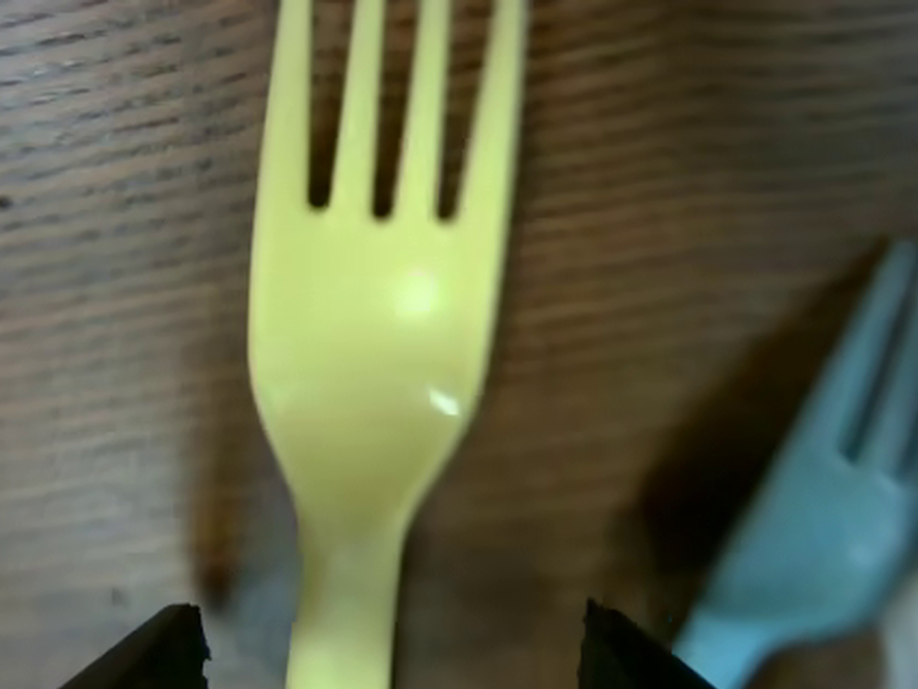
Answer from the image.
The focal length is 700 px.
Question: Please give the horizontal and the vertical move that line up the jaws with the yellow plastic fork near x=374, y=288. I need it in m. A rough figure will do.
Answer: left 0.00 m / up 0.05 m

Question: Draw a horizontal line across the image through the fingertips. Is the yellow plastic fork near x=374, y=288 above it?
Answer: yes

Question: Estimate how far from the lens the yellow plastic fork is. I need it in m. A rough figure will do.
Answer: approximately 0.07 m

